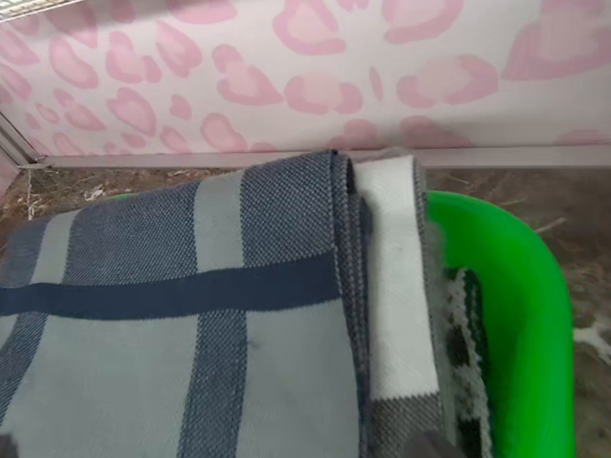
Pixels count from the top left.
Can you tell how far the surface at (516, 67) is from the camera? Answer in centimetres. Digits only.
39

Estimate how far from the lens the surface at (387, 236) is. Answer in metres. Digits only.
0.25

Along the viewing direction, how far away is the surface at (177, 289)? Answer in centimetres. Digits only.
28

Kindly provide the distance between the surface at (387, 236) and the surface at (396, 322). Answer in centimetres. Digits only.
4

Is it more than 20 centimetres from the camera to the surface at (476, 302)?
yes

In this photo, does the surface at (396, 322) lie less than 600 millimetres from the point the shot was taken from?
yes

